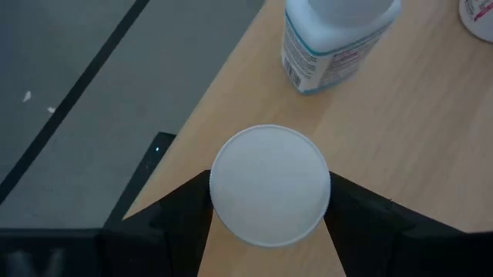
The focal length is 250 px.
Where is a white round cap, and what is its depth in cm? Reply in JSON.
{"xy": [269, 184], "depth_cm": 9.0}
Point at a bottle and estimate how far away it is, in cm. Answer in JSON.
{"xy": [334, 28], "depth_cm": 10.9}
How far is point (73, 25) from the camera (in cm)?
109.5
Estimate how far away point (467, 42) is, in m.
0.162
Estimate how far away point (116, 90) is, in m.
1.027
